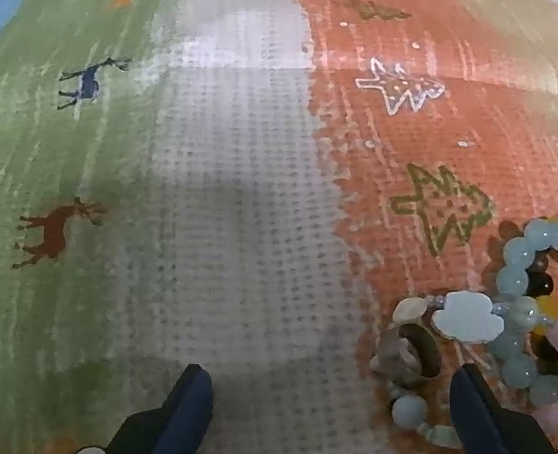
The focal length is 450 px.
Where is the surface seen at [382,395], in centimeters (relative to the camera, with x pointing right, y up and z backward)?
(2.9, -4.8, -11.9)

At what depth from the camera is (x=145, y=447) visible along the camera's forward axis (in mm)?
77

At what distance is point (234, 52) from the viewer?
0.197 metres

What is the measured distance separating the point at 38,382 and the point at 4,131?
116mm

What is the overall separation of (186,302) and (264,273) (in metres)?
0.026

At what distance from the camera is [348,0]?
23.1 cm

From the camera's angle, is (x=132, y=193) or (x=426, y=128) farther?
(x=426, y=128)

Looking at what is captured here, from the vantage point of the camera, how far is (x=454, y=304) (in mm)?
130

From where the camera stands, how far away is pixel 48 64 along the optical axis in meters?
0.195

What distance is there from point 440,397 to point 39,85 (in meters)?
0.215

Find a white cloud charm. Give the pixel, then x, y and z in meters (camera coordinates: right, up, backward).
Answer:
[464,317], at (0.058, -0.028, -0.128)

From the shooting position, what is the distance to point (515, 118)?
0.614ft

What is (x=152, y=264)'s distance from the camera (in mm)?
139

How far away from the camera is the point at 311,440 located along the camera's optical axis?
0.111 meters

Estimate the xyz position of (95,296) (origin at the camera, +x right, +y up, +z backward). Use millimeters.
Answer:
(-59, -21, -132)

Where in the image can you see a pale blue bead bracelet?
(524, 317)

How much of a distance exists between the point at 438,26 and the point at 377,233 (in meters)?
0.150

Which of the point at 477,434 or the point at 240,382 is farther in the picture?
the point at 240,382

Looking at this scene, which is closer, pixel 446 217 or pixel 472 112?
pixel 446 217
